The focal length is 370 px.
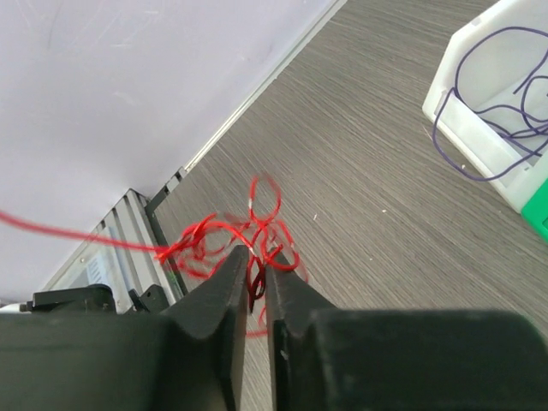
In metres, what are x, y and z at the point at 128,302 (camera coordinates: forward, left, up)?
(0.472, 0.188, -0.126)

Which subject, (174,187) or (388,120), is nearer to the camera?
(388,120)

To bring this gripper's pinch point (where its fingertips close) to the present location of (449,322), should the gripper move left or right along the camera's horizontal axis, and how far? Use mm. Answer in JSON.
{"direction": "right", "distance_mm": 24}

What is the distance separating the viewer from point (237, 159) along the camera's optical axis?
48.3 cm

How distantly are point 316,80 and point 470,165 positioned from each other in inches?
8.88

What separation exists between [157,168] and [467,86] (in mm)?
469

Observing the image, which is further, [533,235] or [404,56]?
[404,56]

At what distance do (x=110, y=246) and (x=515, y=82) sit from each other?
537 mm

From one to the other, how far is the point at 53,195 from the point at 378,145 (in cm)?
47.5

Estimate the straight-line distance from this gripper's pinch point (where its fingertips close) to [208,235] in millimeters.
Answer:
315

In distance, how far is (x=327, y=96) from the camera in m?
0.439

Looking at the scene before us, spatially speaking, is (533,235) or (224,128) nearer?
(533,235)

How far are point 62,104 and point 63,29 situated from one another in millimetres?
95

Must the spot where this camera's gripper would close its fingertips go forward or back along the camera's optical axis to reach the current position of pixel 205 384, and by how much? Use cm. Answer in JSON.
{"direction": "back", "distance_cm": 9.4}

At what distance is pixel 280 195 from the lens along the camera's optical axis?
412mm

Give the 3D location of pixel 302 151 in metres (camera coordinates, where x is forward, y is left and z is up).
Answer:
(0.422, -0.032, 0.061)

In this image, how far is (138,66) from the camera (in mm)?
506

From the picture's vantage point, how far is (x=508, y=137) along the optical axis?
290 millimetres

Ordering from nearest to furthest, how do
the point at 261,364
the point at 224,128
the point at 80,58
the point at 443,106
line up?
the point at 443,106, the point at 261,364, the point at 80,58, the point at 224,128

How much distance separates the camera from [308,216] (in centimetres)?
37.9

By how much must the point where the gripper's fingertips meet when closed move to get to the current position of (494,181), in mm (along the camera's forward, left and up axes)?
(109, -159, 37)

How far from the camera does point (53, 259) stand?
0.608 meters

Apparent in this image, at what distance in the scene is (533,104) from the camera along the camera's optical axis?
28.7cm

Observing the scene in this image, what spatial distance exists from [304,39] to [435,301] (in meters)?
0.397

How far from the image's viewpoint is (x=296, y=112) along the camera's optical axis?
45.8cm

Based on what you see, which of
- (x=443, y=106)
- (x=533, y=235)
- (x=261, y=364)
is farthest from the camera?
(x=261, y=364)

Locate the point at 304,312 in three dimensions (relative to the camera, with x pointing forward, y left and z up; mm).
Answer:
(82, -7, -24)
